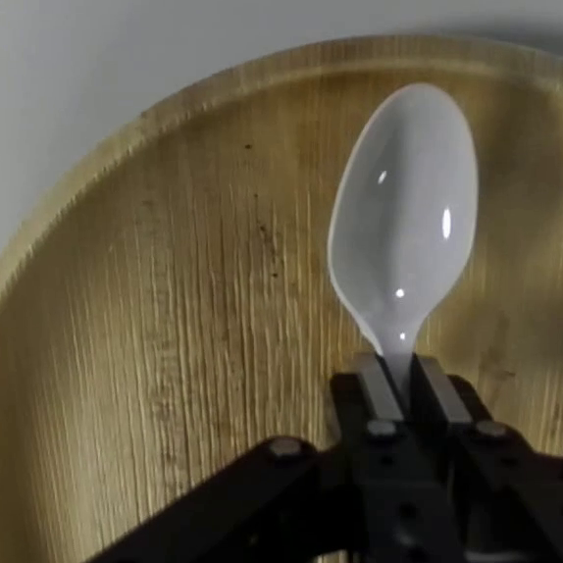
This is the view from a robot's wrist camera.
Actual length of the white spoon, please. -> 6.0 cm
Can you tell whether the white spoon is broader than 2 cm? True or false? -> true
How far back from the lens is the white spoon? -> 16.7 cm
